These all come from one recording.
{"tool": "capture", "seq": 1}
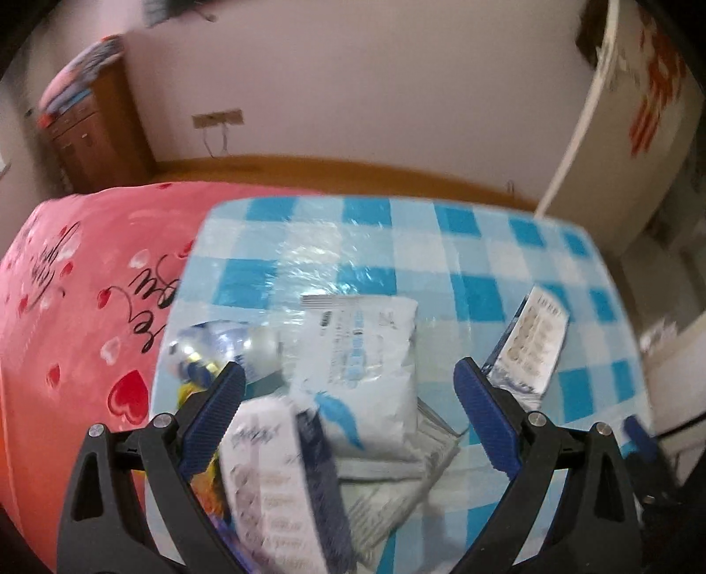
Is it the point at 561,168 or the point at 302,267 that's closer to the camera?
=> The point at 302,267.
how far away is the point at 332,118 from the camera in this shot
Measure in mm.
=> About 1122 mm.
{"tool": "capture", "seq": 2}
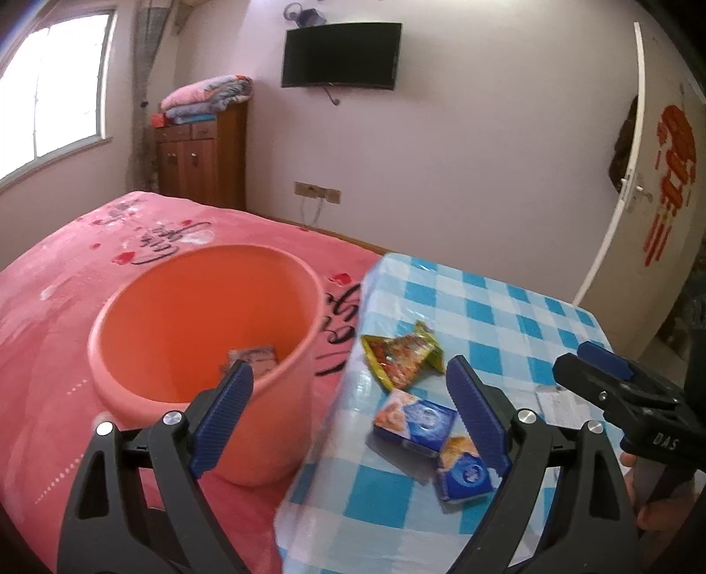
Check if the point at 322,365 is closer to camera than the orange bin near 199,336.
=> No.
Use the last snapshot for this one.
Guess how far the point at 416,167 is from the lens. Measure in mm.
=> About 1377 mm.
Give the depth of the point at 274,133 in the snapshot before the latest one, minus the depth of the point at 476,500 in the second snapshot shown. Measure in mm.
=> 1038 mm.
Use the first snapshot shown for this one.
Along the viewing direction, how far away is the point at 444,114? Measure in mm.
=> About 997 mm.
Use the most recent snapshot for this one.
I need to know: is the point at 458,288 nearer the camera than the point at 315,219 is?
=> Yes.
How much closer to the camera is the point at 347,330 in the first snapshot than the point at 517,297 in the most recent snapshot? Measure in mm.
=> 291 mm.
